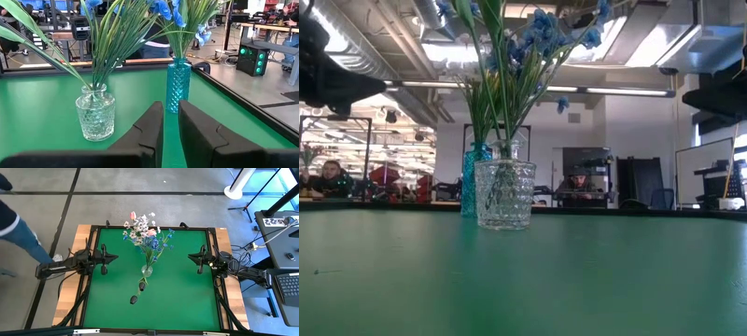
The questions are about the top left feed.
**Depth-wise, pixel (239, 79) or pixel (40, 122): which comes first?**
pixel (40, 122)

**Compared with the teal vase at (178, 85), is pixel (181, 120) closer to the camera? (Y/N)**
Y

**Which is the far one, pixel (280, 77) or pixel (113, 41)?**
pixel (280, 77)

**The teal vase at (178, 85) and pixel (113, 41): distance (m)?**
0.196m

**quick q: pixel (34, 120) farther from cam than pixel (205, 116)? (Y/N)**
Y

